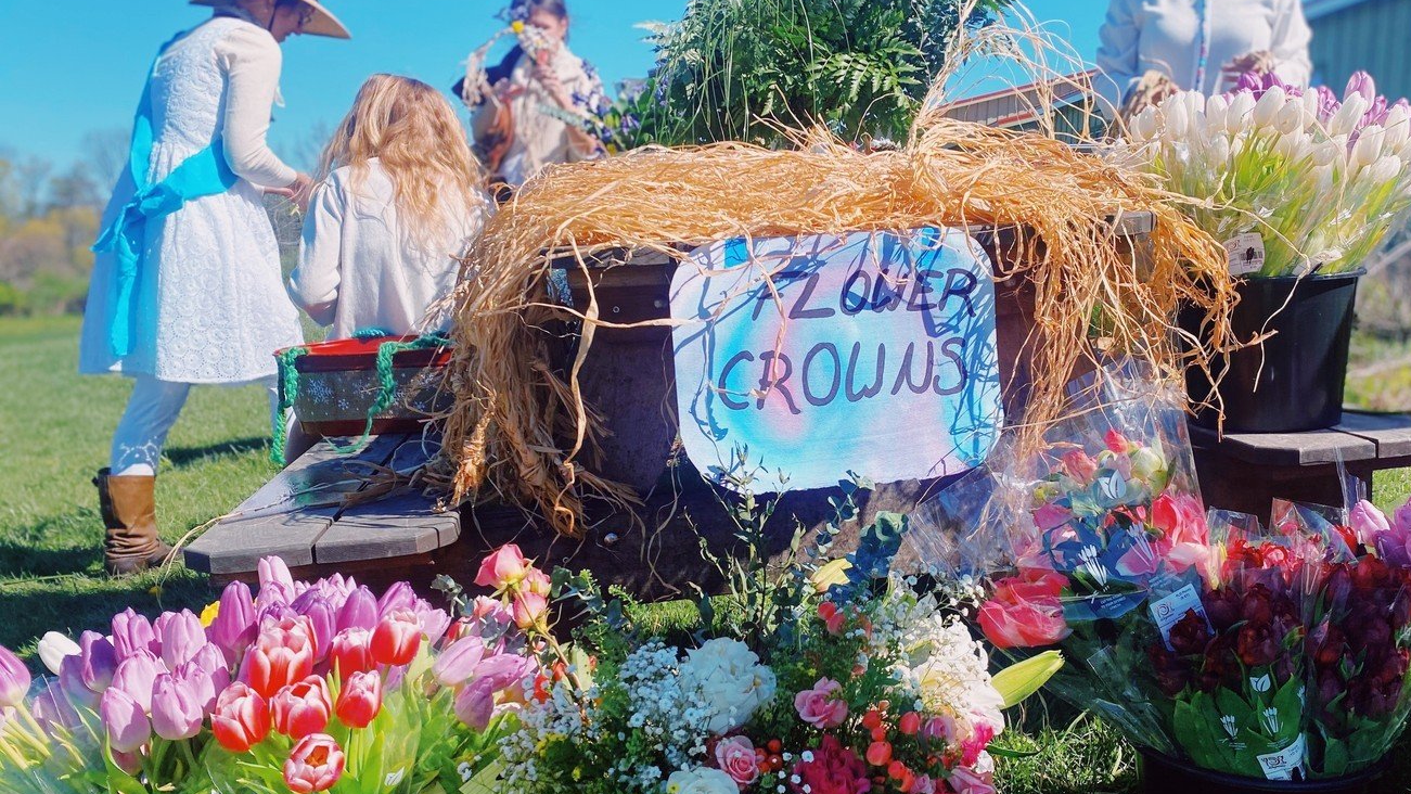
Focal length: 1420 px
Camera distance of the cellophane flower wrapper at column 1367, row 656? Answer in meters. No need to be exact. Approx. 1.61 meters
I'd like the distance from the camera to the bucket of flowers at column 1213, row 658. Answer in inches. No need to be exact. Approx. 64 inches
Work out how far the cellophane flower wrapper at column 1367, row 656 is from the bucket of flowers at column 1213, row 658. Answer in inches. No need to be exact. Approx. 7 inches
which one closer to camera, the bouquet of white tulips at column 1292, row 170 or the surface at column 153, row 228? The bouquet of white tulips at column 1292, row 170
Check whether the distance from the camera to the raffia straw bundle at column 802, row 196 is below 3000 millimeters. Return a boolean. True
